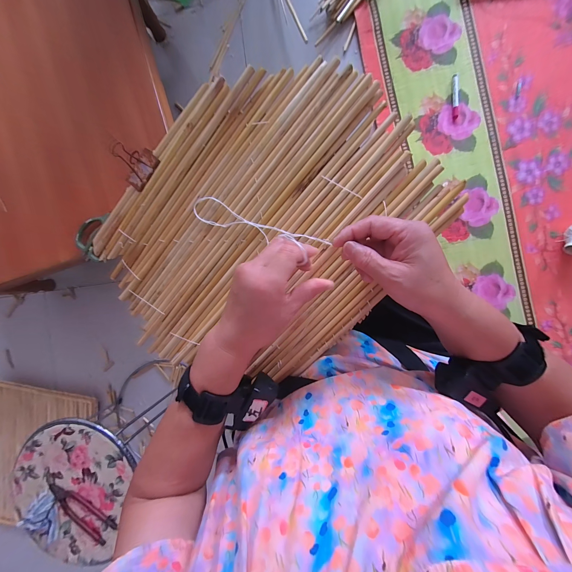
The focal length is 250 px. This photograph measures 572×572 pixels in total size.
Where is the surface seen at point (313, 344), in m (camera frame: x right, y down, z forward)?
(0.037, 0.077, 0.325)

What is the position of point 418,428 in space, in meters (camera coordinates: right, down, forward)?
(0.111, 0.120, 0.208)

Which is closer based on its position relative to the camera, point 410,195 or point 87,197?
point 410,195

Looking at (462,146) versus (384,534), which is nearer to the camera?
(384,534)

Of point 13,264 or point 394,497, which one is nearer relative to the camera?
point 394,497

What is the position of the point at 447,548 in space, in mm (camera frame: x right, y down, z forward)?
(86, 140, 132)

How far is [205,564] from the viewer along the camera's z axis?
0.185 metres

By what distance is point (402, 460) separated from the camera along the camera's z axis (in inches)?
7.39

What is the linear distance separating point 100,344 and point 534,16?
1.493m

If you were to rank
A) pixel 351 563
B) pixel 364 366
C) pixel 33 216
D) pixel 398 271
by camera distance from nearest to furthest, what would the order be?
pixel 351 563
pixel 398 271
pixel 364 366
pixel 33 216

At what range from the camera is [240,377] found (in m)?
0.261

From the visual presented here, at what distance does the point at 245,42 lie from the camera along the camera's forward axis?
709 millimetres

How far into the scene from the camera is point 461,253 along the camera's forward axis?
63.6cm

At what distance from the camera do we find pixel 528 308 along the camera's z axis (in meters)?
0.616

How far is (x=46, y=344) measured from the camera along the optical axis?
840 mm

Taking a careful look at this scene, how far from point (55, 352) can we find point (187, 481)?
0.866 m

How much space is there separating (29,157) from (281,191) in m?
0.635

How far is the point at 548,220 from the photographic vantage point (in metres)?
0.602

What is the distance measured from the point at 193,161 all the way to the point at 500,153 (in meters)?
0.738

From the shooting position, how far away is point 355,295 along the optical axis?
0.304 meters

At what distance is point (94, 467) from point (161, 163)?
572 millimetres

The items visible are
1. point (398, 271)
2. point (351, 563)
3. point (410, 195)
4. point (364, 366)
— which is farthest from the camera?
point (364, 366)

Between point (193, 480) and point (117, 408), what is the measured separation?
0.701 meters
